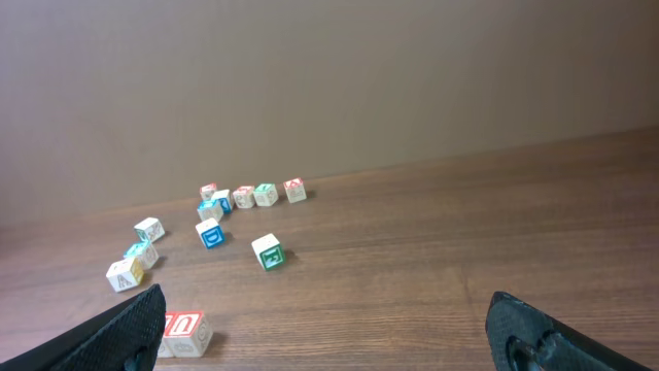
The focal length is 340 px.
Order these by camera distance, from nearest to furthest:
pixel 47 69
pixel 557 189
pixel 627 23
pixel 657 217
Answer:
1. pixel 657 217
2. pixel 557 189
3. pixel 627 23
4. pixel 47 69

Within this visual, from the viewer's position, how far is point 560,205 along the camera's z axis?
416 millimetres

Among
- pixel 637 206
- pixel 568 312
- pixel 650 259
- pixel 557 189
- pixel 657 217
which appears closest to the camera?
pixel 568 312

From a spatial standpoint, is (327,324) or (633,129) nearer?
(327,324)

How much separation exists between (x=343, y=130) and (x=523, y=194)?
0.303 m

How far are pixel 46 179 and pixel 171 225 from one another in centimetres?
35.7

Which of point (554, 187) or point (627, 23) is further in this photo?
point (627, 23)

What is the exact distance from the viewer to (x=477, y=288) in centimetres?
32.6

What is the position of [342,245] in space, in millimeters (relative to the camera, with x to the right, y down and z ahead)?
(21, 80, 436)

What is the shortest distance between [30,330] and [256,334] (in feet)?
1.015

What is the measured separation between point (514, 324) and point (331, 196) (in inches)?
19.29

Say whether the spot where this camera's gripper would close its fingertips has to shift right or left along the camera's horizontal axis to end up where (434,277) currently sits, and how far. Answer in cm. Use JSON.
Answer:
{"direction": "right", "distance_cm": 11.4}

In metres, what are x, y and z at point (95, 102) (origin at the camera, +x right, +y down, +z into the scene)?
(-0.434, -0.154, 0.622)

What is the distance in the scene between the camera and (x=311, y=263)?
1.371 feet

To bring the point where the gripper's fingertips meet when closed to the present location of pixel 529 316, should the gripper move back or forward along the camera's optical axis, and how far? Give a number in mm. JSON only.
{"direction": "back", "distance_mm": 18}

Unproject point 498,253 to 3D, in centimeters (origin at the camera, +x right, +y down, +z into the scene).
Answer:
(18.9, 7.5, 36.4)

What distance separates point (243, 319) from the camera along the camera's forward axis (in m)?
0.354

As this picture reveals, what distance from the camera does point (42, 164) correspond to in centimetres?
69.8

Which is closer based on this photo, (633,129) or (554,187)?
(554,187)

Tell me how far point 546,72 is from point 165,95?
2.130 feet

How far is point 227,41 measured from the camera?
21.74 inches

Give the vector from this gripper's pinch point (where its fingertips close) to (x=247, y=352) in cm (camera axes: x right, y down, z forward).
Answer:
(-7.4, 12.5, 22.0)

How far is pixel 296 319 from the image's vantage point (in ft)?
1.113

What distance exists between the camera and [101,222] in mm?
684

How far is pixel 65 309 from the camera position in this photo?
436 mm

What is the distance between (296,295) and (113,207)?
0.569 metres

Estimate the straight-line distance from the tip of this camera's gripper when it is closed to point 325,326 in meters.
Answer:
0.252
